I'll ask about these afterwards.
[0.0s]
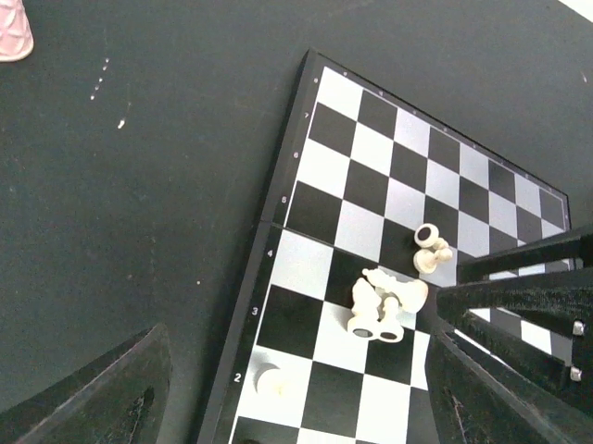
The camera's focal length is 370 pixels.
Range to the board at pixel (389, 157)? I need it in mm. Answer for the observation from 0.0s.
254
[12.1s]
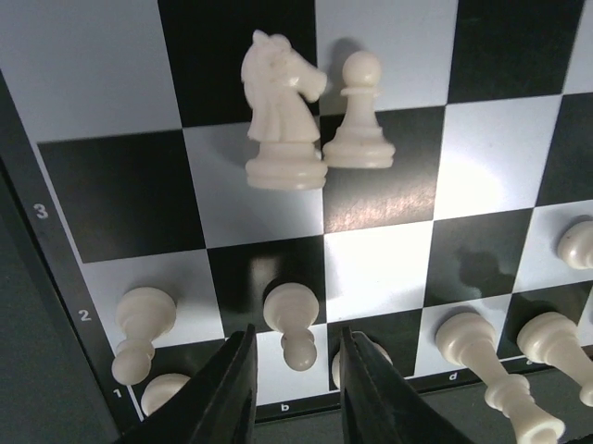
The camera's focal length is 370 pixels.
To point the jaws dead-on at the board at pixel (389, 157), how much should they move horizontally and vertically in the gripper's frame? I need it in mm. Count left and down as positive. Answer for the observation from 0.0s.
[-61, -4]
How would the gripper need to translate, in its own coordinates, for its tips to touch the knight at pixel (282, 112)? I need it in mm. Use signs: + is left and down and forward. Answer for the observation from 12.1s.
[+4, -60, +5]
